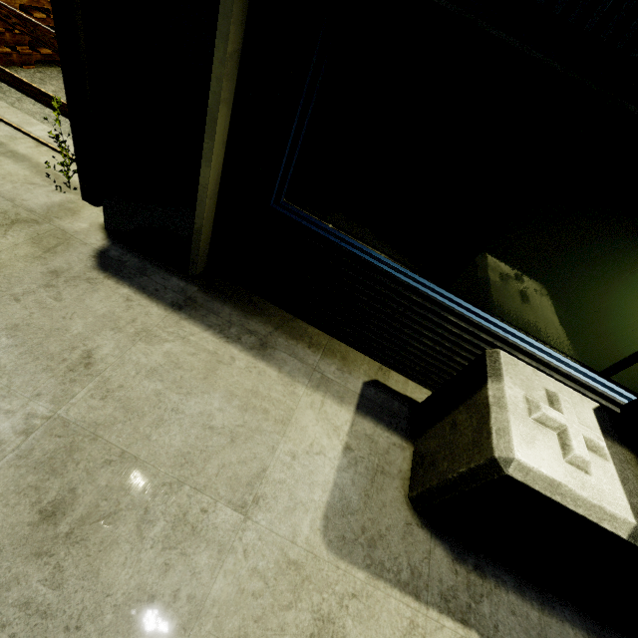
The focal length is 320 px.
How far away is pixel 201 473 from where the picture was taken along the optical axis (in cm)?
199

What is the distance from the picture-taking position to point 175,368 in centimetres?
237

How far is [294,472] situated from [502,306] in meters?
2.04

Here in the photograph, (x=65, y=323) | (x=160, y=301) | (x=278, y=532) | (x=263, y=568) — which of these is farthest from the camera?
(x=160, y=301)

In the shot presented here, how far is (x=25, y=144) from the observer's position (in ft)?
11.1

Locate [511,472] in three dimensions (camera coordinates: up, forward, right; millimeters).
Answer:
(-812, 1692, 1023)

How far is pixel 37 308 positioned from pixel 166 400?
3.81ft

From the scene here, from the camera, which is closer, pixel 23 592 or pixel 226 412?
pixel 23 592

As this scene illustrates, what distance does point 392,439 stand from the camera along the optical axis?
266 cm

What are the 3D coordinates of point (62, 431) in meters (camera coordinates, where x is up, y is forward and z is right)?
(-0.66, 1.87, -1.50)

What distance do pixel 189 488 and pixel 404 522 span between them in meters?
1.47

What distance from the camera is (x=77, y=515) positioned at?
1.65 metres

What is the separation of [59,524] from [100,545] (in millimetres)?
230

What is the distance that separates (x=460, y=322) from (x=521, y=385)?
26.2 inches

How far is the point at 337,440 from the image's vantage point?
2475 mm

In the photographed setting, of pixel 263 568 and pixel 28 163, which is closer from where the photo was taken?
pixel 263 568

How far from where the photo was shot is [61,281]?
249 cm

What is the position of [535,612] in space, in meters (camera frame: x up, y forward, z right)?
(-2.00, 2.18, 1.48)

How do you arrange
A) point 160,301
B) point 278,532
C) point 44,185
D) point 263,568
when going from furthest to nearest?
point 44,185 → point 160,301 → point 278,532 → point 263,568

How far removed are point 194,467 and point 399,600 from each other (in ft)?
4.87

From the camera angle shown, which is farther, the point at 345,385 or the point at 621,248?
the point at 345,385

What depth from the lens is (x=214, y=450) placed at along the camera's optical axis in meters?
2.10

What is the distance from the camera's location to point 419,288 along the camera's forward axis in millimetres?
2555
